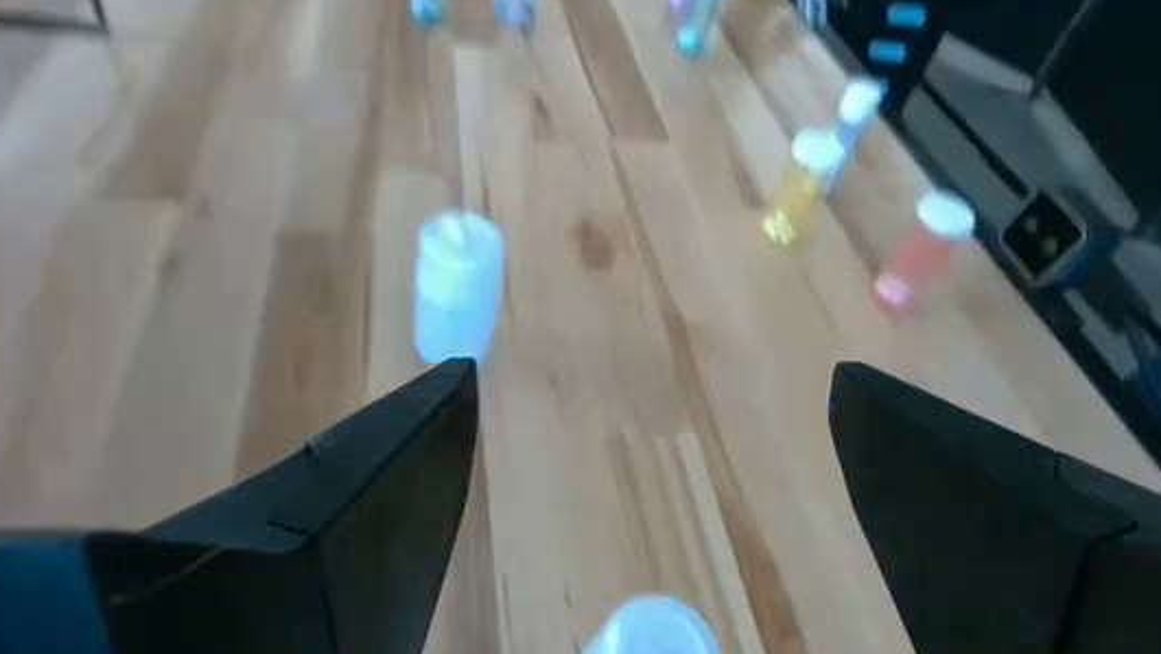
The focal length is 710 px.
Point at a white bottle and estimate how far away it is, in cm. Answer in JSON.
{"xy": [460, 259], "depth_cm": 25.9}
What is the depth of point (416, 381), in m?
0.10
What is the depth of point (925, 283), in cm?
37.1
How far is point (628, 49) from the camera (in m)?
0.54
